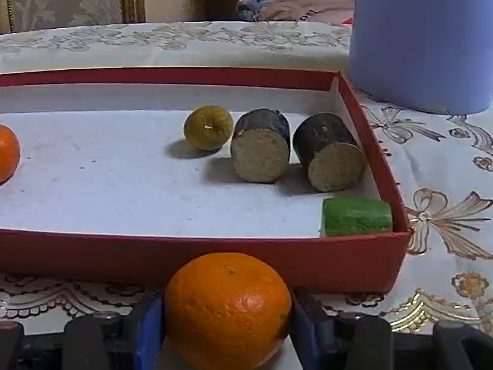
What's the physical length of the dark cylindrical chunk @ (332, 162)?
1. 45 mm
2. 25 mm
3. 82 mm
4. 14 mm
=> 1. 45 mm
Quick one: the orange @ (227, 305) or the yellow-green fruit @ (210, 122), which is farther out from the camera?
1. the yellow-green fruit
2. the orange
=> 1. the yellow-green fruit
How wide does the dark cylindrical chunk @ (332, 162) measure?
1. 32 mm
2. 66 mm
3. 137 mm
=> 1. 32 mm
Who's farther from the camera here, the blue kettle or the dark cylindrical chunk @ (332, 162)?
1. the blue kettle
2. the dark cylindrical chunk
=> 1. the blue kettle
